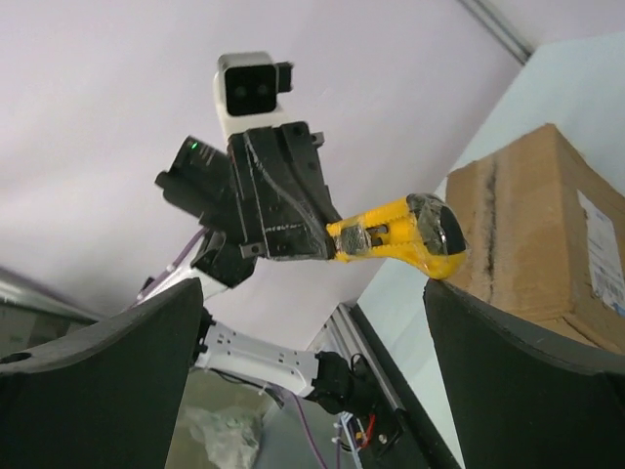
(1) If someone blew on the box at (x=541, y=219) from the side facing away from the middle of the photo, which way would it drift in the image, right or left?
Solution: left
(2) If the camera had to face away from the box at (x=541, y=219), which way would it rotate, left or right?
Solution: left
